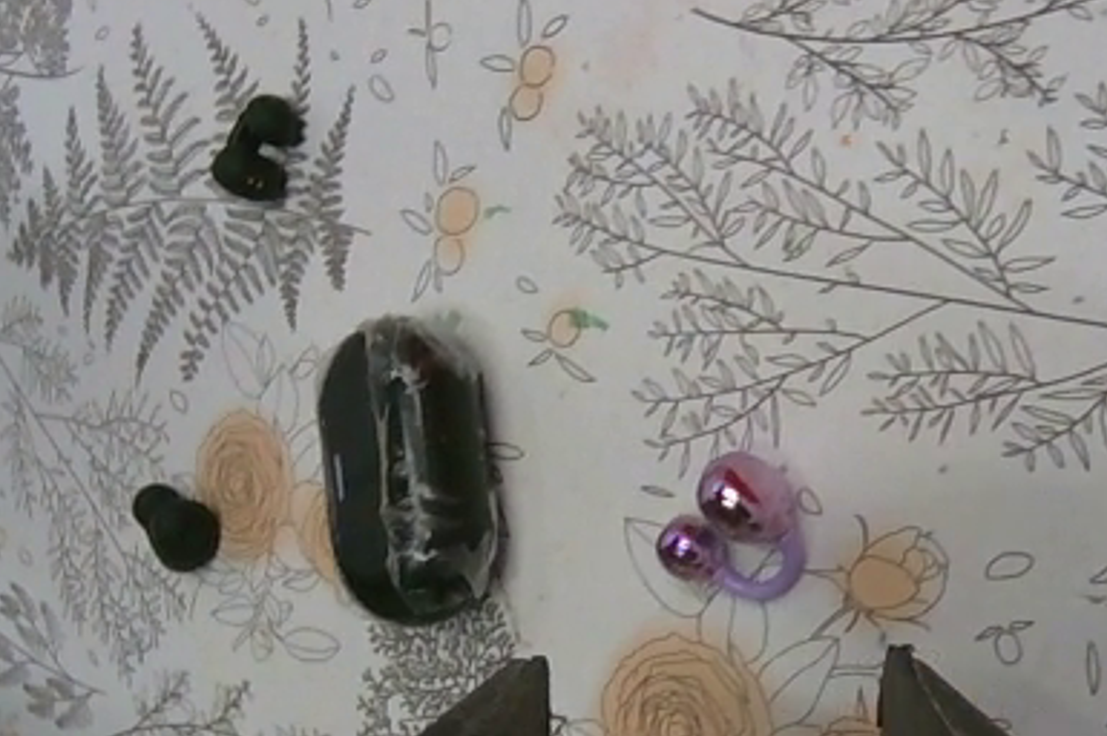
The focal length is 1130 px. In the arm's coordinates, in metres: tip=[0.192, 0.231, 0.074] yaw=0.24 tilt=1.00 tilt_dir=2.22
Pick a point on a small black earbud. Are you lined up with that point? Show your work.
Small black earbud: at (185, 530)
Where the gripper would land if lowered straight down: (906, 653)
Error right in the picture ≈ -0.195 m
Error up in the picture ≈ 0.024 m
Picture right, in the arm's axes = (cos(yaw), sin(yaw)) = (cos(0.24), sin(0.24)) = (0.971, 0.238)
Picture up, in the arm's axes = (-sin(yaw), cos(yaw)) = (-0.238, 0.971)
Move = error right × picture right + error up × picture up = -0.195 × (0.971, 0.238) + 0.024 × (-0.238, 0.971) = (-0.195, -0.023) m
New position = tip + move = (0.192, 0.231) + (-0.195, -0.023) = (-0.003, 0.208) m
Length of the move = √((-0.195)² + (-0.023)²) = 0.196 m
Lined up (within 0.02 m)? 0.196 ≥ 0.02, so no
